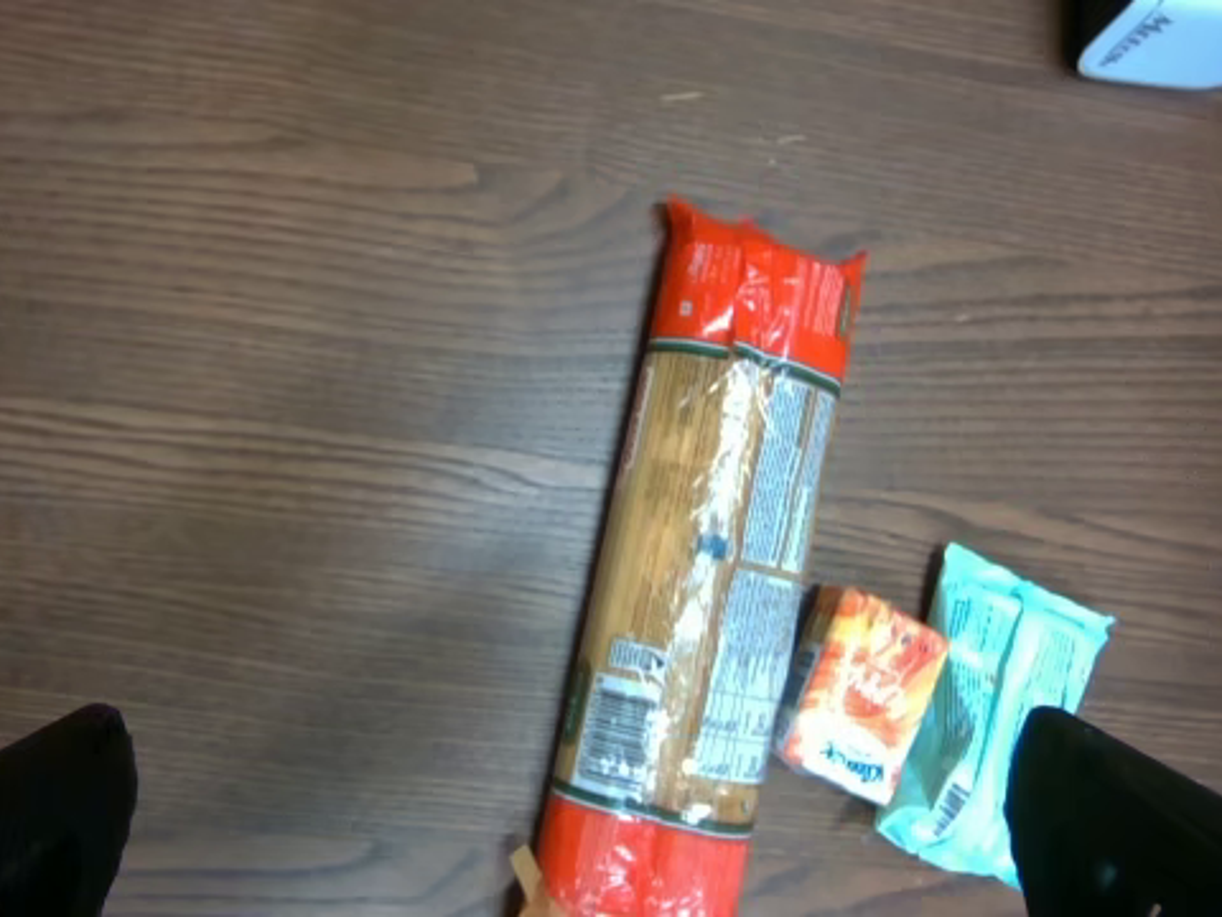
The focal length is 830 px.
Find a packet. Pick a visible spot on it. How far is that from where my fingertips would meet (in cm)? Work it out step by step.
Where the fingertips would meet: pixel (551, 754), depth ≈ 9.5 cm
Packet: pixel (1027, 638), depth ≈ 34.9 cm
Ahead = object depth - fingertip depth = 34.9 - 9.5 = 25.4 cm
Right of the fingertips ≈ 19.9 cm
Down from the fingertips ≈ 4.1 cm
Total distance = √(ahead² + right² + down²) = √(25.4² + 19.9² + 4.1²) = 32.5 cm
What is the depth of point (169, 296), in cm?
33.9
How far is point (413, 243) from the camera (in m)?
0.35
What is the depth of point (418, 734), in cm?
33.7
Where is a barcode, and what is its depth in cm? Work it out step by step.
Pixel: (614, 752)
Opposite edges: (606, 794), (629, 684)
Span in pixels = √((629 - 606)² + (794 - 684)²) = 112 px
Physical span ≈ 4.2 cm
Distance from the camera = focal length · physical span / span in pixels = 830 · 4.2 / 112 = 31.1 cm
